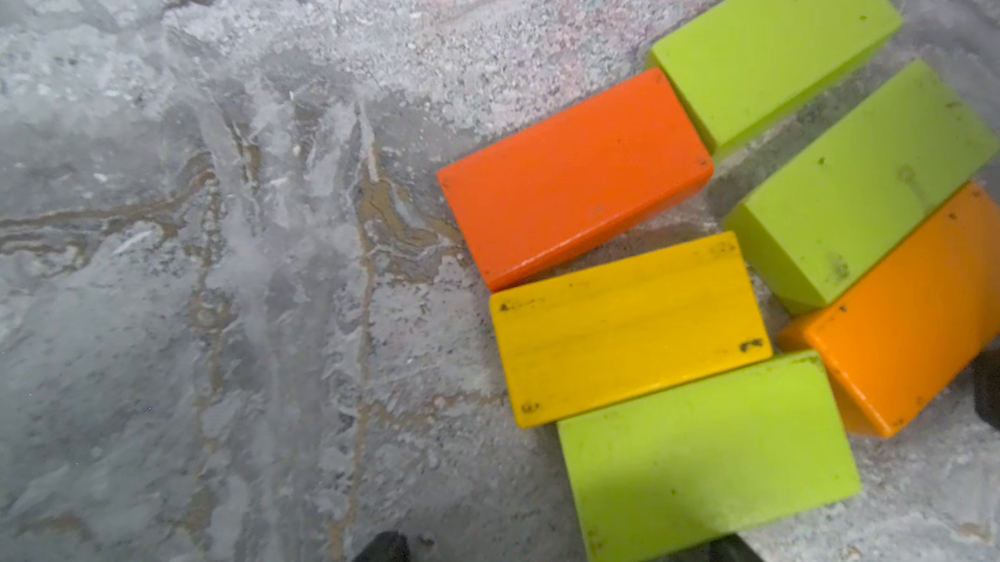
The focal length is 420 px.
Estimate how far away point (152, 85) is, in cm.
11.1
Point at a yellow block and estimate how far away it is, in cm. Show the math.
Pixel: (625, 329)
Endpoints: (502, 363), (753, 294)
Span in the image = sqrt((753 - 502)^2 + (363 - 294)^2) = 260 px
Real span ≈ 5.6 cm
Depth = focal length * real span / span in the image = 420 * 5.6 / 260 = 9.0 cm
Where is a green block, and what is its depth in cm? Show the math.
Pixel: (704, 459)
Endpoints: (575, 499), (840, 421)
Span in the image = sqrt((840 - 575)^2 + (499 - 421)^2) = 276 px
Real span ≈ 5.6 cm
Depth = focal length * real span / span in the image = 420 * 5.6 / 276 = 8.5 cm
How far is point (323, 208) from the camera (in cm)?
10.7
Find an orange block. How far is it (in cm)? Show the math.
Pixel: (566, 183)
Endpoints: (464, 234), (692, 125)
Span in the image = sqrt((692 - 464)^2 + (234 - 125)^2) = 253 px
Real span ≈ 5.7 cm
Depth = focal length * real span / span in the image = 420 * 5.7 / 253 = 9.5 cm
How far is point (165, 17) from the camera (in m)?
0.113
